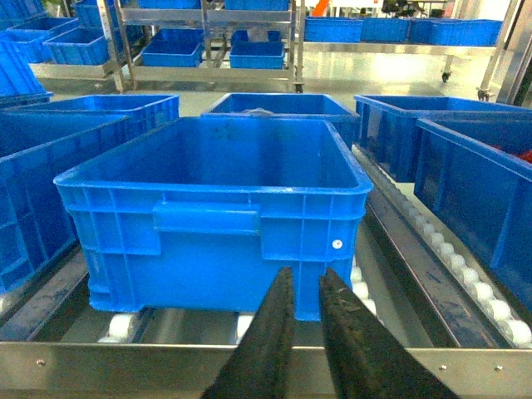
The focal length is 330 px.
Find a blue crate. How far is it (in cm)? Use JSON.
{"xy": [217, 200], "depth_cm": 31.9}
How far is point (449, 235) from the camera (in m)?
0.636
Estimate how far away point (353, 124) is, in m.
0.734
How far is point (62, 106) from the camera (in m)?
0.979
